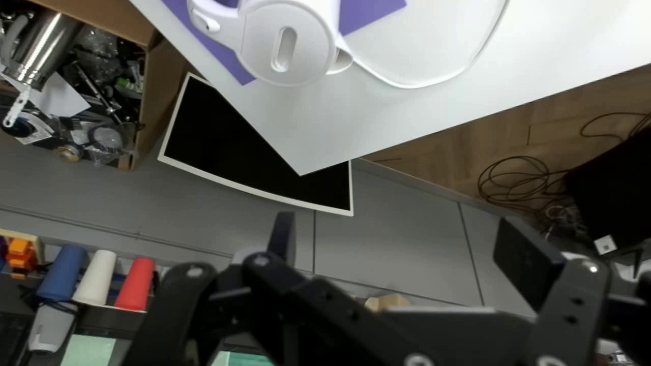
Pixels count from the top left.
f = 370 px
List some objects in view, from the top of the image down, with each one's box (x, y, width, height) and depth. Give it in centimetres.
white electric kettle: [187, 0, 166, 86], 42.8 cm
cardboard box: [30, 0, 159, 170], 108.8 cm
stainless steel pitcher: [0, 9, 83, 82], 86.5 cm
black monitor: [159, 73, 194, 143], 130.3 cm
cardboard box: [0, 228, 45, 36], 107.5 cm
orange toy: [6, 238, 32, 34], 110.7 cm
blue cup: [37, 245, 49, 56], 106.5 cm
white cup: [72, 250, 45, 55], 108.3 cm
red cup: [115, 258, 39, 53], 111.7 cm

